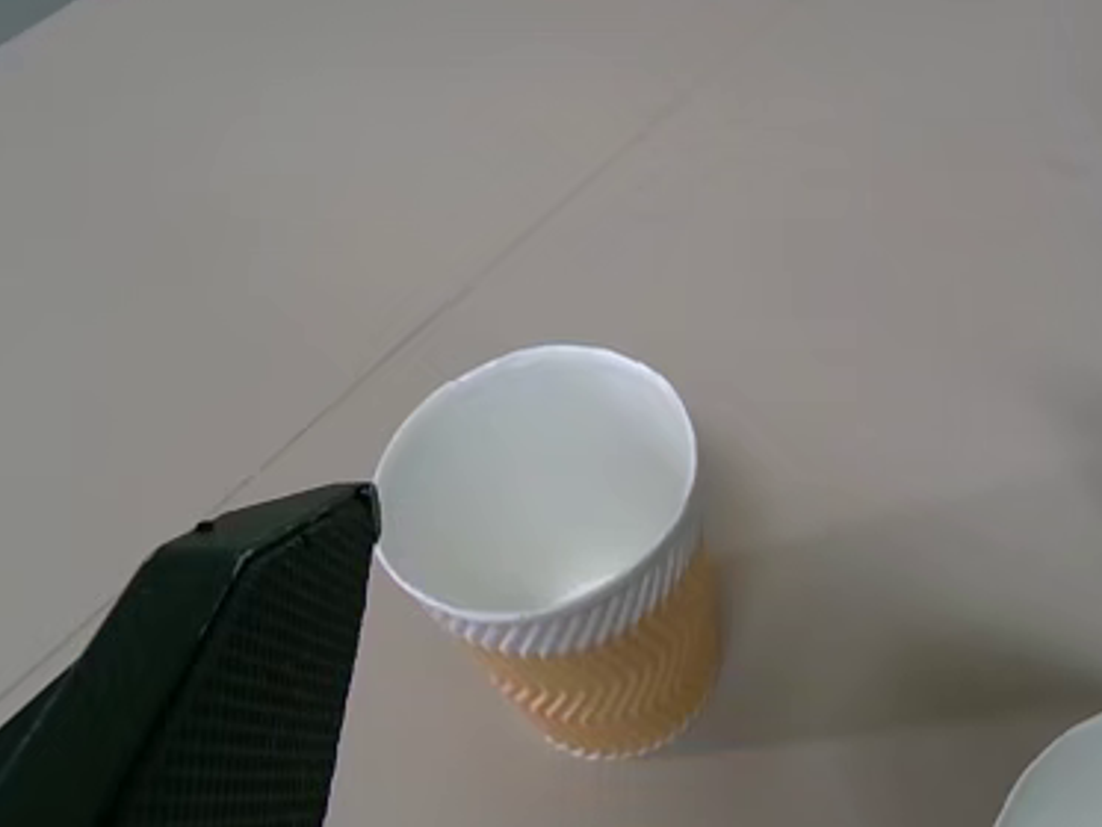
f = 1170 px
> How much jaw opening does the cup @ (536,485) require, in millimetres? Roughly is fine. Return JSON.
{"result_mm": 64}
